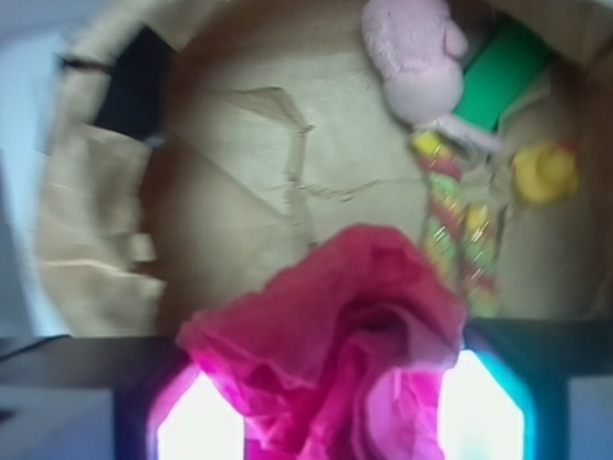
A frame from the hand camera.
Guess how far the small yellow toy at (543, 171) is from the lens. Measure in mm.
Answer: Around 222 mm.
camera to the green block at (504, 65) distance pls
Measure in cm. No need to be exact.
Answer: Approximately 21 cm.
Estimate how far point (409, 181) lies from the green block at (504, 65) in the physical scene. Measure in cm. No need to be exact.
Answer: About 8 cm.
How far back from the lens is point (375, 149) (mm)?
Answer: About 239 mm from the camera.
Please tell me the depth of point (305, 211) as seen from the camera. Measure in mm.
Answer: Approximately 244 mm.
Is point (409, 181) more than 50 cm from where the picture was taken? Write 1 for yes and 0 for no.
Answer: 0
